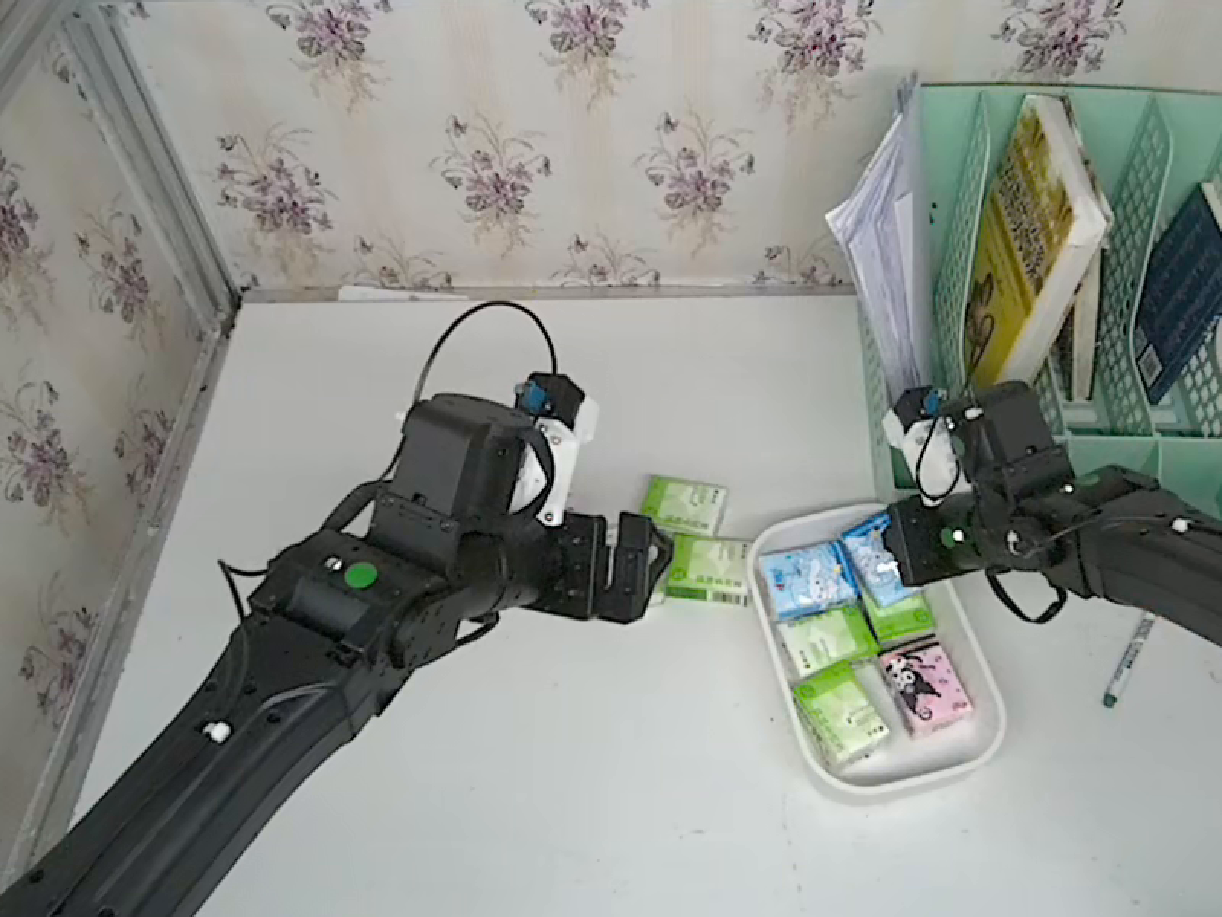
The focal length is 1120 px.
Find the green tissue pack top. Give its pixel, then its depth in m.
(674, 506), 1.025 m
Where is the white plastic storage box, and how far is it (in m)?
(886, 676), 0.920 m
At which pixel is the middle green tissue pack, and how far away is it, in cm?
(827, 638), 93.2 cm
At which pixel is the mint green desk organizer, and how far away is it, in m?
(1091, 246), 0.925 m
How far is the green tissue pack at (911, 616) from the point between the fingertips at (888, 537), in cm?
6.9
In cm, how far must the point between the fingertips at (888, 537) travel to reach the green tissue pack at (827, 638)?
9.9
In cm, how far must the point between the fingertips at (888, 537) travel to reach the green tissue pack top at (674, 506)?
20.1
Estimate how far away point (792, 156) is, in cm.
114.6
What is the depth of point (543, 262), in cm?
123.2
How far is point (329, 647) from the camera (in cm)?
50.7
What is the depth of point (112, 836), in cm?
43.9
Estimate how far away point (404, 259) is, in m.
1.24
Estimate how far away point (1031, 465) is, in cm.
74.5
